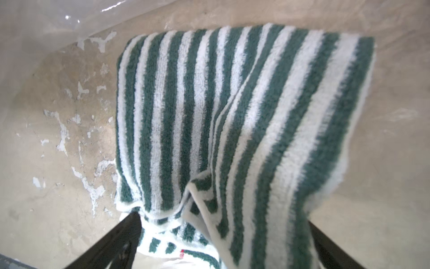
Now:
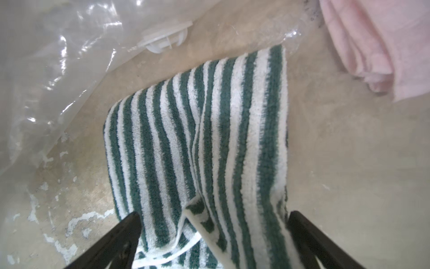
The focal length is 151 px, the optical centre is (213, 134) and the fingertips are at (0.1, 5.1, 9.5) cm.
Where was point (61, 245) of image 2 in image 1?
[88, 183]
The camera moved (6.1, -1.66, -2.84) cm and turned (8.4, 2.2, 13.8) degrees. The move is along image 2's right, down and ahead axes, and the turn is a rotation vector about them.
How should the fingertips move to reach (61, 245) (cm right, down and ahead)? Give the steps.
Match in image 1: (88, 183)
Lens distortion: small
Corrected for the turn = (88, 183) rotated by (-8.4, -2.2, -13.8) degrees = (88, 244)
Disparity in x = 88 - 61 = 27 px
Pixels from centre = 88 - 213 = -125 px
Depth = (focal length * move right - pixels from centre * move ahead) / disparity = (151 * 6.1 - (-125) * (-2.84)) / 27 = (921.1 - 355) / 27 = 566.1 / 27 = 21.0 cm
Right of the camera ≈ -21.3 cm
Down from the camera ≈ 14.5 cm
Offset = (right, down, depth) - fingertips = (-21.3, 14.5, 21.0) - (0.1, 5.1, 9.5) = (-21.4, 9.4, 11.5) cm
Between the fingers? no
